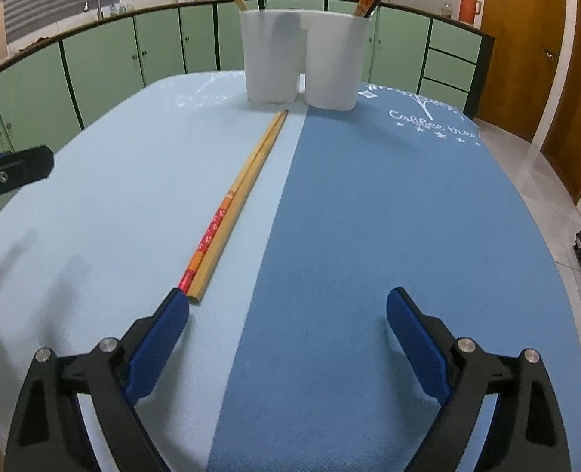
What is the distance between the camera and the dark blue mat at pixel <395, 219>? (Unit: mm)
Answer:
About 170 mm
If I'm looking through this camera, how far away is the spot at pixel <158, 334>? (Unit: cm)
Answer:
About 8.3 cm
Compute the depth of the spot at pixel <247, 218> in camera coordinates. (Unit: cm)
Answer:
About 16.7 cm
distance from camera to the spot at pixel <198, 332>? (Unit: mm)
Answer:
About 115 mm
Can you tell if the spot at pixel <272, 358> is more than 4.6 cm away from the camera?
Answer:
Yes
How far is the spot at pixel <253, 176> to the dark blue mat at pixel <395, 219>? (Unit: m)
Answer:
About 0.107 m
